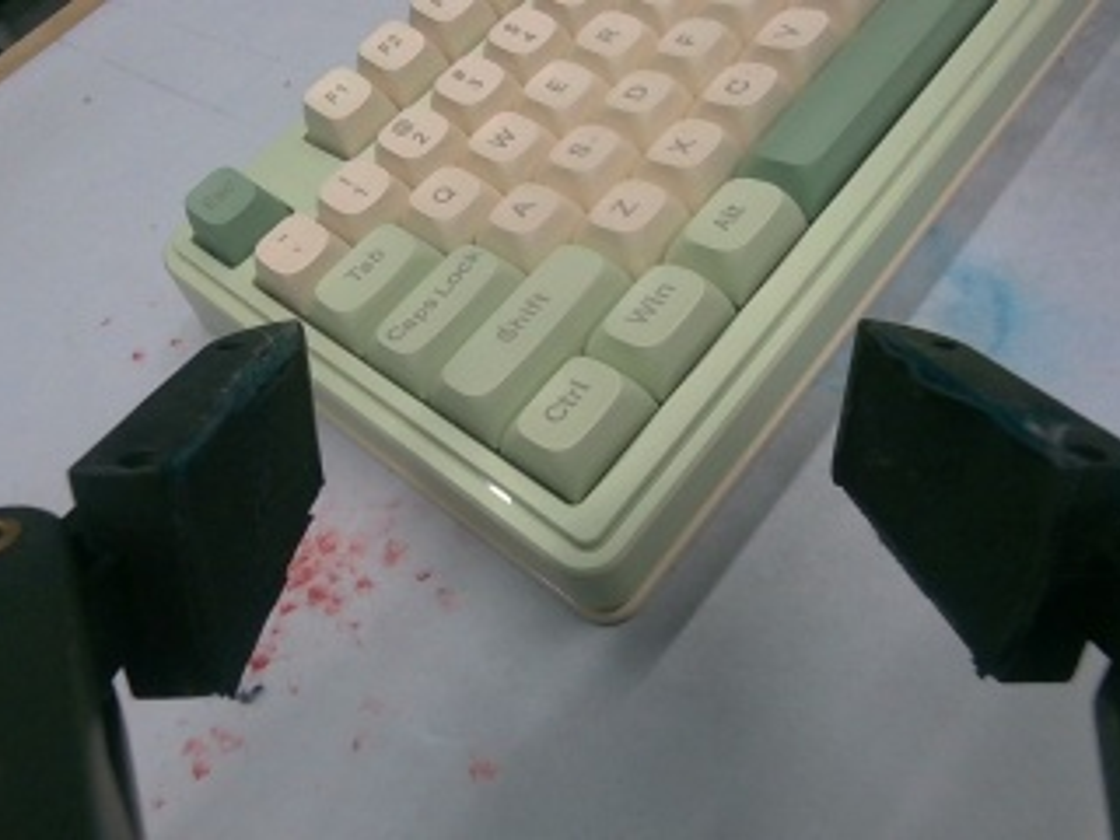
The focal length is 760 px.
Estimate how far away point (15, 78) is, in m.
0.343
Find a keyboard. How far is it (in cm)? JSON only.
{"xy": [582, 211], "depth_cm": 15.4}
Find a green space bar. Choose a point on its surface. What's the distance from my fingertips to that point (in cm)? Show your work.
Where the fingertips would meet: at (573, 388), depth ≈ 10.8 cm
Green space bar: at (813, 148), depth ≈ 14.1 cm
Ahead = object depth - fingertip depth = 14.1 - 10.8 = 3.3 cm
Right of the fingertips ≈ 4.6 cm
Down from the fingertips ≈ -4.6 cm
Distance = √(ahead² + right² + down²) = √(3.3² + 4.6² + (-4.6)²) = 7.3 cm
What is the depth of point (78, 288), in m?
0.239
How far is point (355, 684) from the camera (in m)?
0.142
